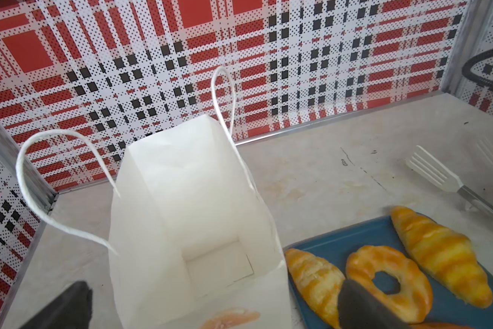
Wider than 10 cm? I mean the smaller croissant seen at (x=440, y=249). nope
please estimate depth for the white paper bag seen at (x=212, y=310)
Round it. Roughly 18 cm.
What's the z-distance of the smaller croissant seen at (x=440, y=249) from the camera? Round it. Roughly 36 cm.
